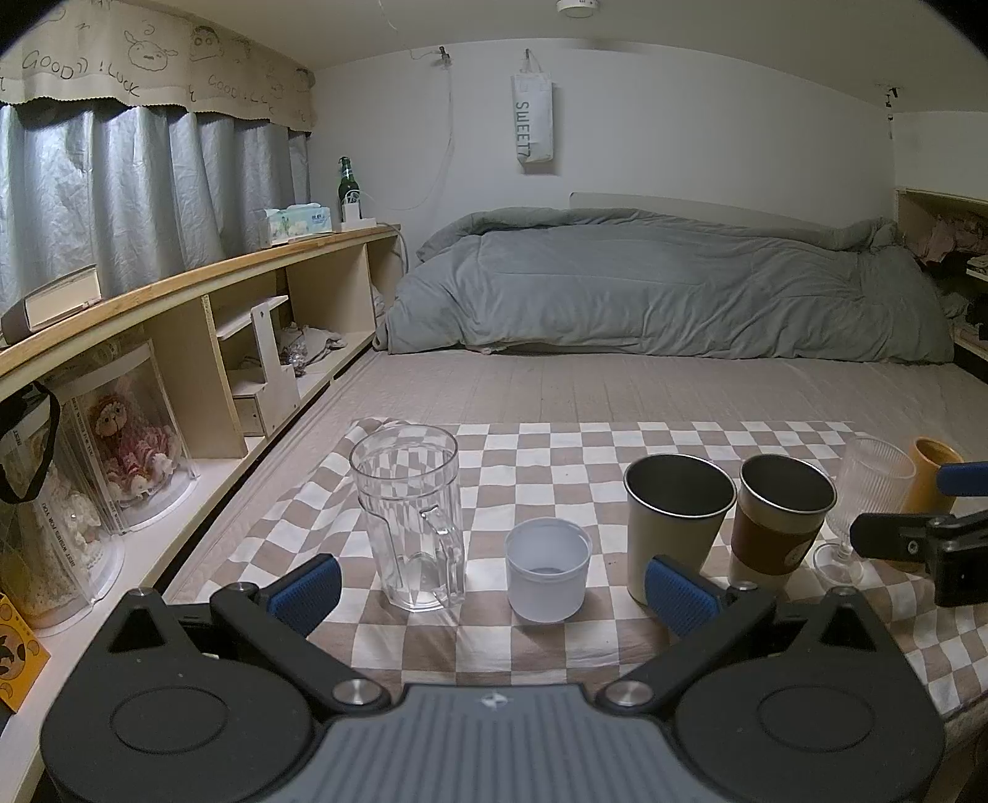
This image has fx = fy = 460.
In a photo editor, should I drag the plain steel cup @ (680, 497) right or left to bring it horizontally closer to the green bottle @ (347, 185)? Left.
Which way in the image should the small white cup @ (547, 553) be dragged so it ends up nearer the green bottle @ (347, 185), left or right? Left.
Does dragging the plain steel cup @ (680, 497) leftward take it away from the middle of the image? No.
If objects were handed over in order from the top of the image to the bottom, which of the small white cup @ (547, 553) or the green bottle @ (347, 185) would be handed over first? The green bottle.
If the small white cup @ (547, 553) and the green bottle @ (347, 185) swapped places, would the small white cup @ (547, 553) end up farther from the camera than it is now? Yes.
